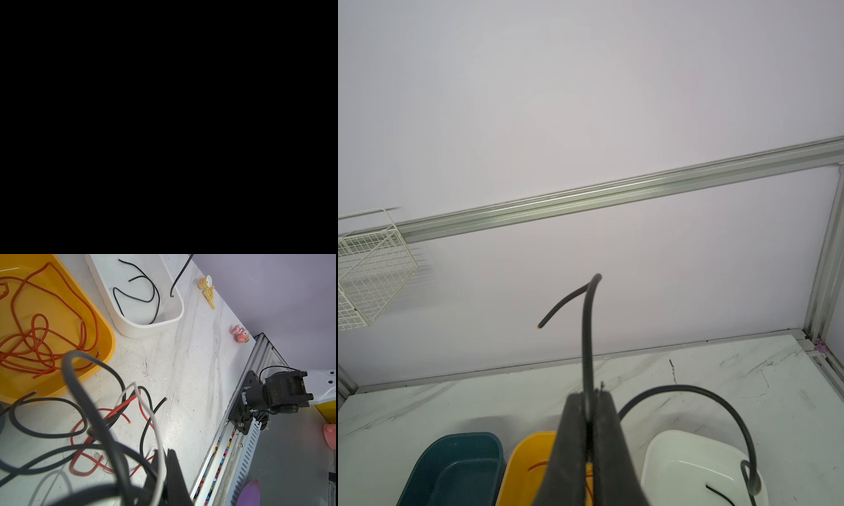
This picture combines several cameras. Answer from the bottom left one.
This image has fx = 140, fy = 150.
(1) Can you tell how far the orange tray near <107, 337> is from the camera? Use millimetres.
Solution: around 235 millimetres
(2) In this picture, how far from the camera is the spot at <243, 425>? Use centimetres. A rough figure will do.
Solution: around 40 centimetres
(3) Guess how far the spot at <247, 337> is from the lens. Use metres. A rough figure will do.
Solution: around 0.47 metres
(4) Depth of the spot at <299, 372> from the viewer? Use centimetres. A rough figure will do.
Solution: around 33 centimetres
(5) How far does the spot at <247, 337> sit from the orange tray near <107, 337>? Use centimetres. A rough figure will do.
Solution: around 44 centimetres
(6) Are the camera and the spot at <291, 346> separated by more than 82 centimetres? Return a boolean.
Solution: false
